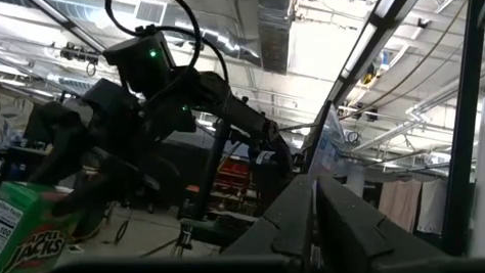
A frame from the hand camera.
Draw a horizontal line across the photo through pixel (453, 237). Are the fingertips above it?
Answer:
yes
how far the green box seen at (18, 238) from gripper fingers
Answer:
approx. 0.321 meters
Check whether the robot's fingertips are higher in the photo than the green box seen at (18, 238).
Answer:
yes
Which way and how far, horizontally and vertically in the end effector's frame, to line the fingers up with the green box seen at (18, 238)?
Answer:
left by 0.250 meters / down by 0.137 meters
